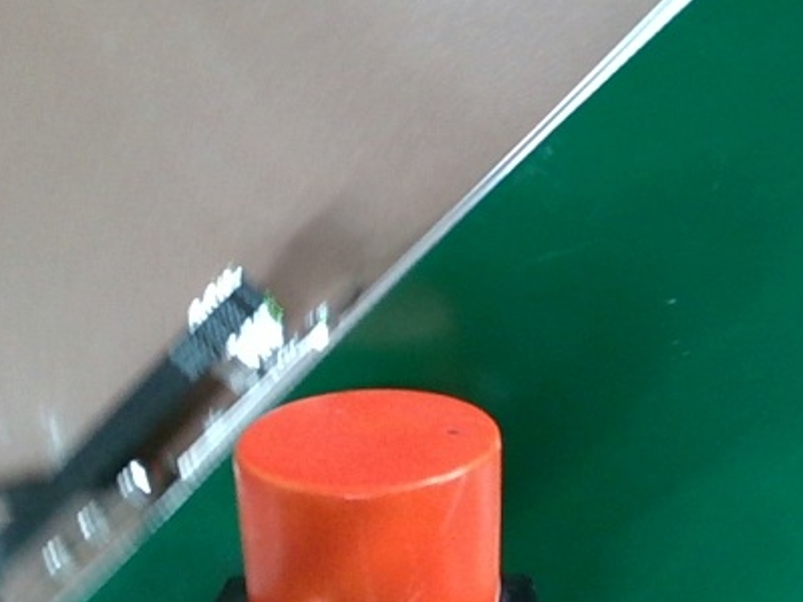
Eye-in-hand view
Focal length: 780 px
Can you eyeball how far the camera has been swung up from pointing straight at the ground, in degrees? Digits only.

13

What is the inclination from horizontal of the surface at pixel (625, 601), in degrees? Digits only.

1

